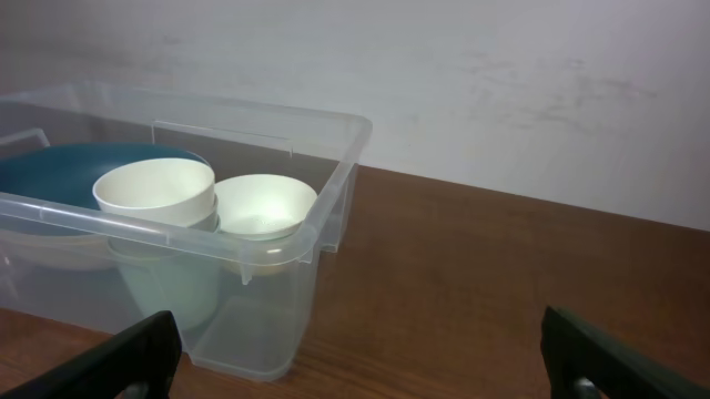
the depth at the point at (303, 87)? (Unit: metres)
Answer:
0.614 metres.
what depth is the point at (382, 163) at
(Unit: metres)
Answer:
0.634 metres.
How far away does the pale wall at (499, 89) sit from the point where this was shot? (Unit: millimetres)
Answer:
527 millimetres.
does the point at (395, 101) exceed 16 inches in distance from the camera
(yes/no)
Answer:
Yes.
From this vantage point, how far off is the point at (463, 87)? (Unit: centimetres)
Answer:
54.2 centimetres.
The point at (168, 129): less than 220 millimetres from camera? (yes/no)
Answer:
No.
